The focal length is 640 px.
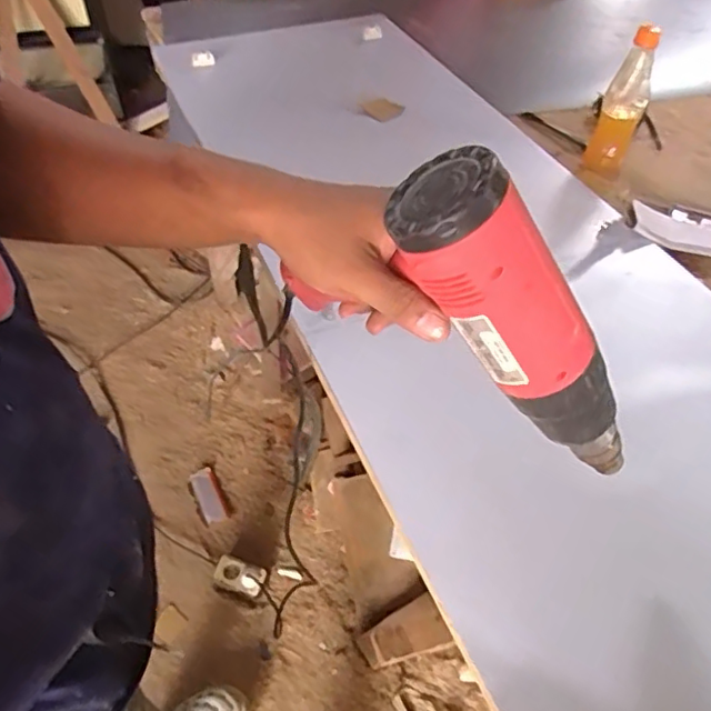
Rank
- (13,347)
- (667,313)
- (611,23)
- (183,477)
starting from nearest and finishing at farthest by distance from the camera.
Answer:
(13,347) < (667,313) < (611,23) < (183,477)

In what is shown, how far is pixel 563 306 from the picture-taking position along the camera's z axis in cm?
36.6

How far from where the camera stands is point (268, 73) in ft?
3.791

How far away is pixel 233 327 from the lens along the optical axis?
1.889 meters

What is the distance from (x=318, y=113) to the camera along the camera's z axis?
1.081 metres

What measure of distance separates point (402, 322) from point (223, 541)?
1.214m

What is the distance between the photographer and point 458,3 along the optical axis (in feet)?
4.930

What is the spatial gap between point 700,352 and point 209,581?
111.5cm

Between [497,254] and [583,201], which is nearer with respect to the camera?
[497,254]

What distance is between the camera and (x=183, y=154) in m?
0.404

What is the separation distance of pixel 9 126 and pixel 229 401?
4.446 feet

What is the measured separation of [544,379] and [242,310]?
1.559 metres

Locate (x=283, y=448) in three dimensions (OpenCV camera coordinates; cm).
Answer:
(-18.1, 23.4, 161.4)

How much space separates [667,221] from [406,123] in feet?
1.437

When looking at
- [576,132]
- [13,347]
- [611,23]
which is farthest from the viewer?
[611,23]

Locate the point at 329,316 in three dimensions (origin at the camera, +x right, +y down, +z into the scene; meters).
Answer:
(-0.029, -0.044, 0.720)

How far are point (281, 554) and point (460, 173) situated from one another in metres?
1.257

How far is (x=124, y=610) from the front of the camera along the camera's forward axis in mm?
537

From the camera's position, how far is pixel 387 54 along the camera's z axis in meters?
1.185

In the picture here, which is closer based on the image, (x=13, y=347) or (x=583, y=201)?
(x=13, y=347)

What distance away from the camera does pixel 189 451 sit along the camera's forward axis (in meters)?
1.627

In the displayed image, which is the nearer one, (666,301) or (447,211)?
(447,211)

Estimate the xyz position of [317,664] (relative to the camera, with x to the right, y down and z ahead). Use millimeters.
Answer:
(-78, 627, 1297)
